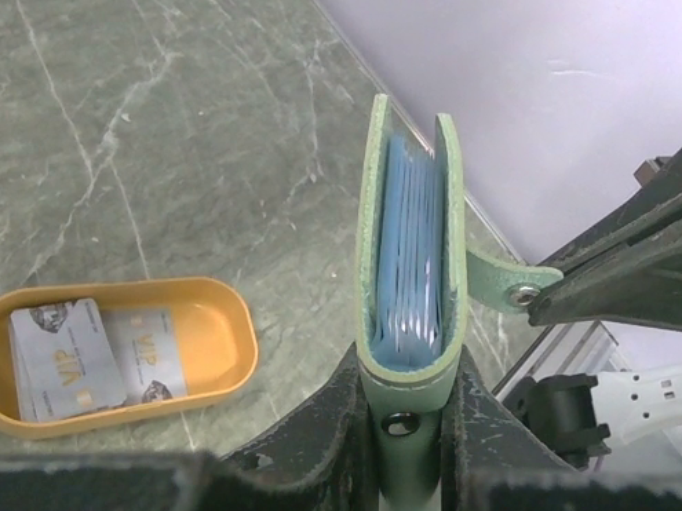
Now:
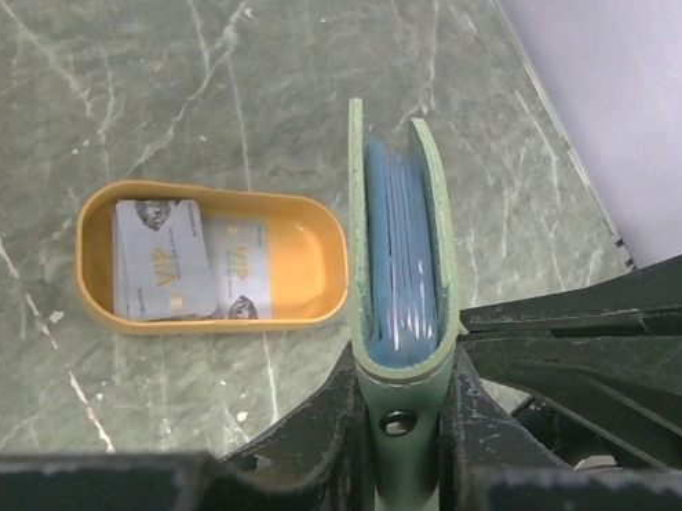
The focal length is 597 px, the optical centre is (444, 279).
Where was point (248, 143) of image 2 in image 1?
[141, 236]
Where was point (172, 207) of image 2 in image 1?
[69, 308]
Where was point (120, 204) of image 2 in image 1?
[14, 314]
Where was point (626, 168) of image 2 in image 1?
[517, 199]
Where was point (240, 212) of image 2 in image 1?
[141, 302]
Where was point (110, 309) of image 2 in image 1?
[17, 416]
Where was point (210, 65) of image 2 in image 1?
[93, 171]
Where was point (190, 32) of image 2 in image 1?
[69, 143]
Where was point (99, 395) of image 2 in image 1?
hidden
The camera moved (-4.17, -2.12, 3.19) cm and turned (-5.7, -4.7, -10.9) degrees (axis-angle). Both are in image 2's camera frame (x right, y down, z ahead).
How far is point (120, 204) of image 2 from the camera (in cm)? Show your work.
Match in image 1: (14, 314)
Lens distortion: too large to triangulate
Depth ≈ 40.9 cm
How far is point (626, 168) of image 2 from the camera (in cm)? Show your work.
Match in image 1: (517, 199)
Lens distortion: small
Corrected for the turn = (517, 199) rotated by (5.7, 4.7, 10.9) degrees = (589, 157)
Parallax in x = 589 - 626 = -37 px
Pixels from centre = 589 - 444 = 145 px
Depth = (focal length · move right - pixels from centre · move ahead) / parallax = (597 · (-4.17) - 145 · 3.19) / (-37) = (-2489.49 - 462.55) / (-37) = -2952.04 / (-37) = 79.8 cm
